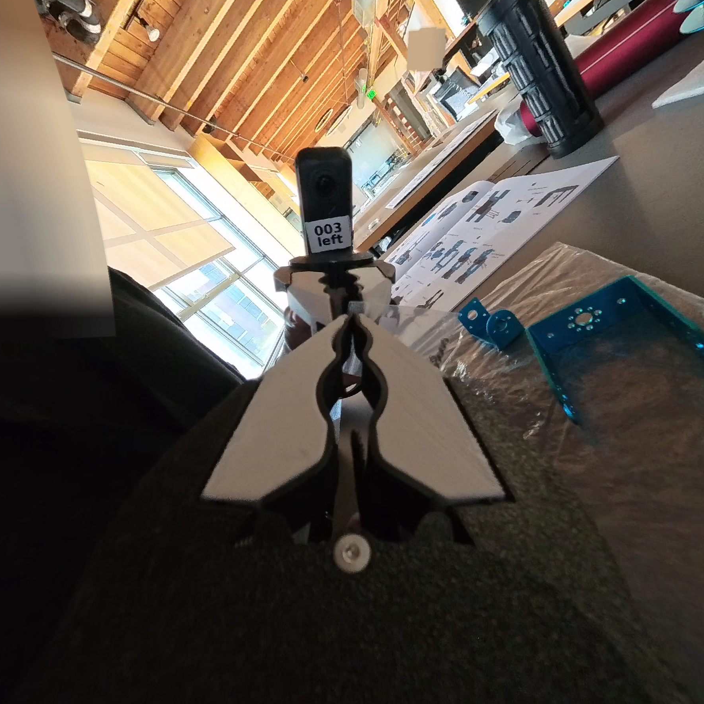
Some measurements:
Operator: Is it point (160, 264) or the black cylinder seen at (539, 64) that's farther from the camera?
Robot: point (160, 264)
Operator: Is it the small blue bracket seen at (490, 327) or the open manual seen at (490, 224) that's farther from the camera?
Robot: open manual
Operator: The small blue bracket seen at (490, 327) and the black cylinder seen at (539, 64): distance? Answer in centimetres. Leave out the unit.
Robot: 33.2
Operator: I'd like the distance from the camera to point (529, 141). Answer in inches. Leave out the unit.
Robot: 21.0
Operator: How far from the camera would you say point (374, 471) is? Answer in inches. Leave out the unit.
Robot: 2.9
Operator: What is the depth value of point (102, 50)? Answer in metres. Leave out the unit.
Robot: 2.636
